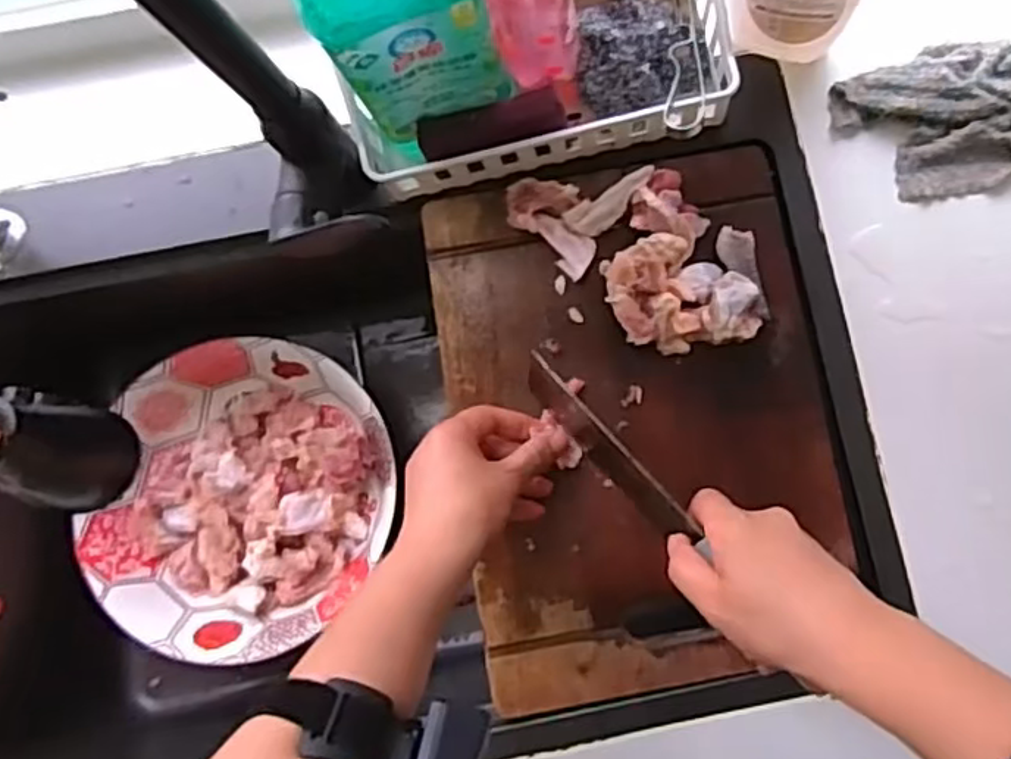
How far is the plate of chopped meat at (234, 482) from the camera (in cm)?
73.1
